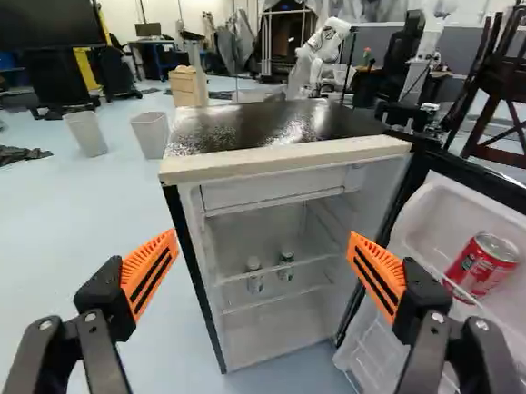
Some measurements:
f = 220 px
[request] longest dimension the red can
[A] 4 centimeters
[B] 9 centimeters
[reply] B
